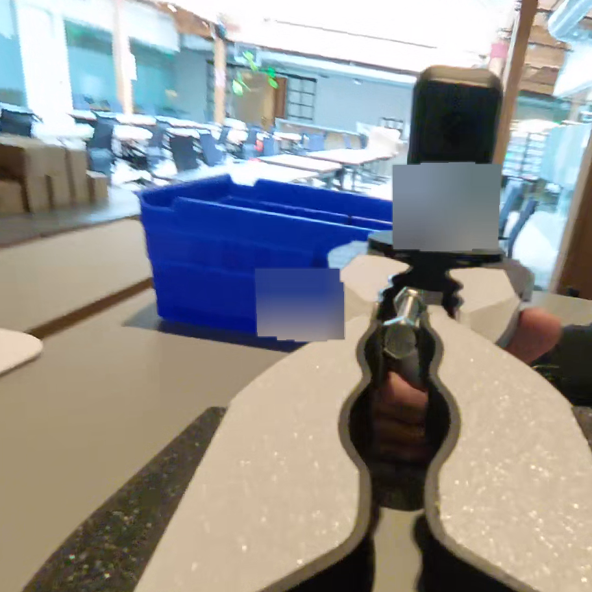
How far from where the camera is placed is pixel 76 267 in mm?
590

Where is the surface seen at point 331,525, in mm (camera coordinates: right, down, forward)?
(6, 33, 70)

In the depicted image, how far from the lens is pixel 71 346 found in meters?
0.41

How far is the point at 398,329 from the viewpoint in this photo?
13.1 centimetres

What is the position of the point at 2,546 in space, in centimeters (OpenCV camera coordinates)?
(-11.3, 10.3, 22.4)

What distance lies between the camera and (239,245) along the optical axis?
431 mm

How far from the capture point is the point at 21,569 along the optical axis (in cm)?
21.3

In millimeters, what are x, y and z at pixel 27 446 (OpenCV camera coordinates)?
(-131, 81, 291)

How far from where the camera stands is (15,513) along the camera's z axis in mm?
243

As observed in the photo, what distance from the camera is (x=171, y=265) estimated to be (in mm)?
452

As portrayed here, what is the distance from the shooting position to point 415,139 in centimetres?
27.1

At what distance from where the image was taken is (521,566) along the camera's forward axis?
0.06 meters
